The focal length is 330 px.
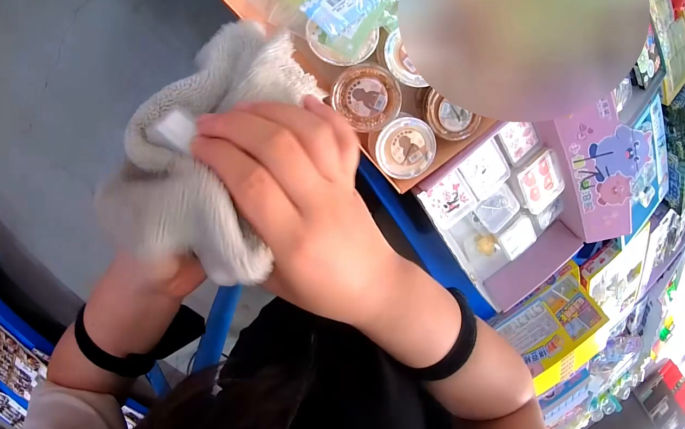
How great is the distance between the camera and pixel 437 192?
36.1cm

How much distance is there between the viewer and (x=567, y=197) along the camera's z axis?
375mm

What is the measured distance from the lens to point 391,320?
0.188m

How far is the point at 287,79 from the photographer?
0.595 ft

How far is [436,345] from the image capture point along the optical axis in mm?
203

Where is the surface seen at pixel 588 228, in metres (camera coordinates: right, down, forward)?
(0.354, 0.014, 0.381)

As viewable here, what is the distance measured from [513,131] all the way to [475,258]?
19.5cm

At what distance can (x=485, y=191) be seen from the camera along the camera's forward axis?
0.366m

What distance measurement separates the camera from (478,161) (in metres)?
0.348

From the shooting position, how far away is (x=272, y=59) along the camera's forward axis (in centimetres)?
17.1

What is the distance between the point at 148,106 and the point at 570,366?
2.300 feet

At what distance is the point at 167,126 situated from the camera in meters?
0.150

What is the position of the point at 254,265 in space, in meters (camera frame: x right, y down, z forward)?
(-0.037, 0.021, 0.137)

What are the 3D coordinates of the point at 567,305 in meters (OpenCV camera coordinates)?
(0.418, 0.155, 0.491)
